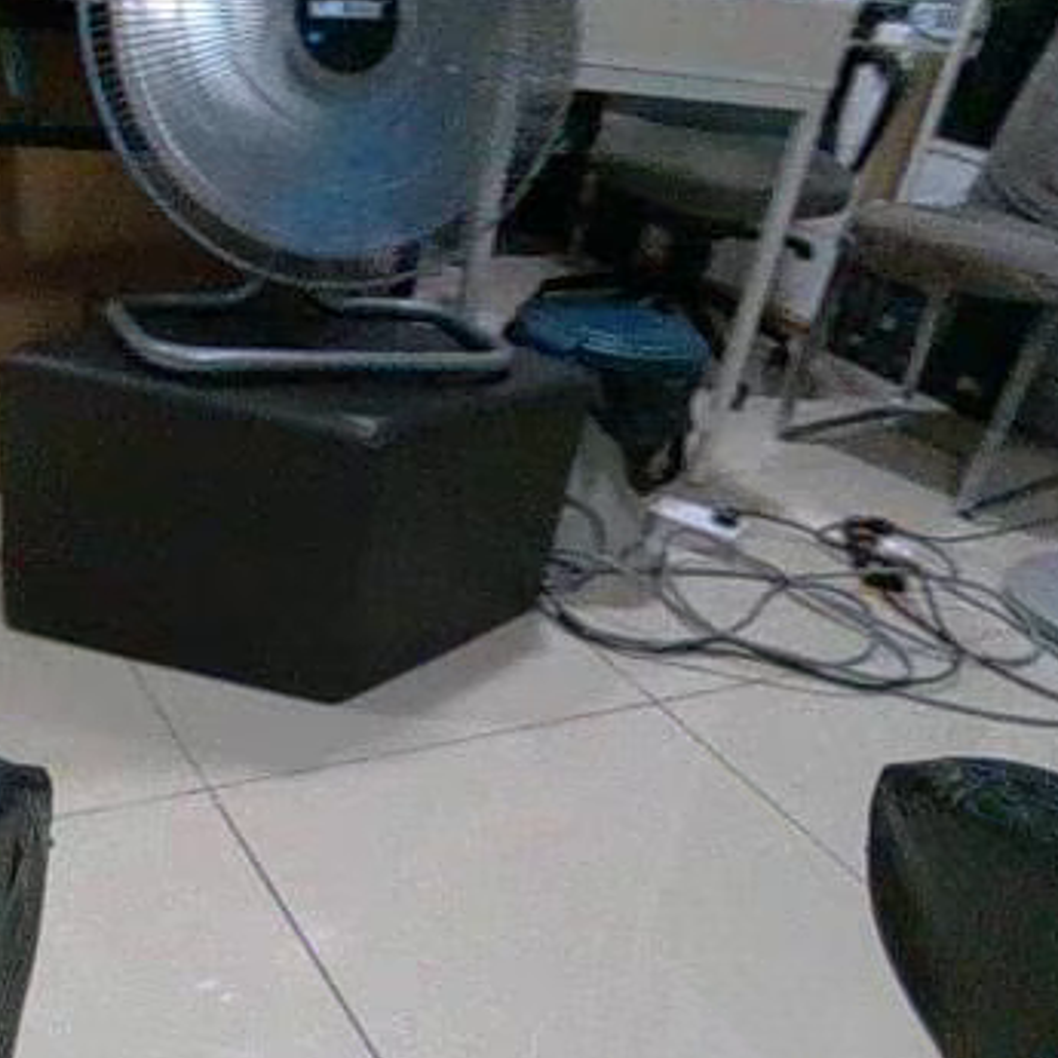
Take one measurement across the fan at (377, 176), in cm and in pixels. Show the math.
Actual size ≈ 35.9 cm
Opposite edges: (136, 176), (532, 176)
Apparent size = 532 - 136 = 396 px
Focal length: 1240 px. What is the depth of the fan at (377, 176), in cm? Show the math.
Depth = focal length * actual size / apparent size = 1240 * 35.9 / 396 = 112.4 cm
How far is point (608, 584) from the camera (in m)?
1.493
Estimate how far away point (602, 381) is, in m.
1.380
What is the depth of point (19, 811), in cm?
9.2
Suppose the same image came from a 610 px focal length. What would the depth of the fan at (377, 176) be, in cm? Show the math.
Depth = focal length * actual size / apparent size = 610 * 35.9 / 396 = 55.3 cm
